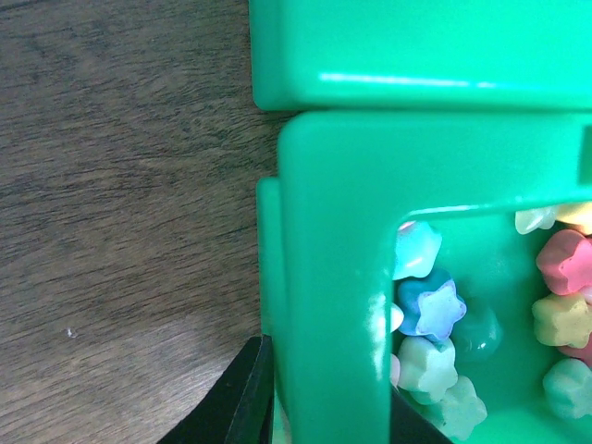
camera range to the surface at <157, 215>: 0.100 m
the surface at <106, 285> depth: 0.099 m
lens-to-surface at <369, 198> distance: 0.063 m
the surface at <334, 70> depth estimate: 0.059 m
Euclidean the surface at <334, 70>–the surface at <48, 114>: 0.074 m
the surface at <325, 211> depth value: 0.061 m
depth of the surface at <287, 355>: 0.067 m
